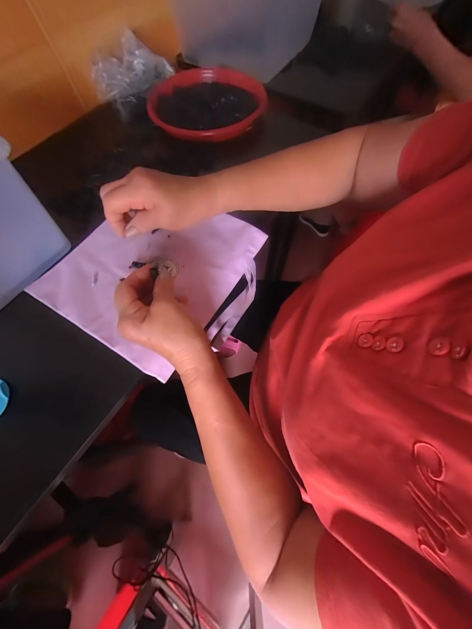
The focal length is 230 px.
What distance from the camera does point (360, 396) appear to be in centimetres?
17.1

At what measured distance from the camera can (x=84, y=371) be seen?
53.1cm

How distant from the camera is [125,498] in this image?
77.8cm

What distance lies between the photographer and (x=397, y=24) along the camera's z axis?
0.552m

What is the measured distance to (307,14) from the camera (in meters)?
0.617

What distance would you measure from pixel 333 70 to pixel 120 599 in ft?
5.330

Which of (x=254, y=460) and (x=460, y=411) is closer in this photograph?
(x=460, y=411)

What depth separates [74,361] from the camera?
1.728 feet

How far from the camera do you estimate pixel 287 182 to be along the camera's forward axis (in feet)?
0.981

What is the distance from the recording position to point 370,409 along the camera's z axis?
0.163 metres

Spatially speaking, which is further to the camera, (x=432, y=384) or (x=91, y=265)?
(x=91, y=265)

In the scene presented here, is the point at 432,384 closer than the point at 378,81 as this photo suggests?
Yes

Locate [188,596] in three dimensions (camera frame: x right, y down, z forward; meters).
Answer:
(-0.112, 0.660, 0.530)

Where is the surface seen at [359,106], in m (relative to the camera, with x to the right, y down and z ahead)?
(0.337, -0.566, 0.616)

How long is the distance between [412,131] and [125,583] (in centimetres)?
127.5

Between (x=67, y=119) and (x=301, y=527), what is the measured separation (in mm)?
804

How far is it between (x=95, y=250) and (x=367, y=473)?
41.8cm

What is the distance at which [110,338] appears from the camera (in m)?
0.293

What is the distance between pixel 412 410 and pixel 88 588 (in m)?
1.242

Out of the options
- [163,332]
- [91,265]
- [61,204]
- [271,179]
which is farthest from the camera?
[61,204]

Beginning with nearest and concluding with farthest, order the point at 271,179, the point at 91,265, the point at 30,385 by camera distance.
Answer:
the point at 271,179, the point at 91,265, the point at 30,385

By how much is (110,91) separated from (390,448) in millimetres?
710

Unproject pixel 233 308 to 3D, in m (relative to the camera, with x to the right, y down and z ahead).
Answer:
(-0.005, -0.012, 0.423)
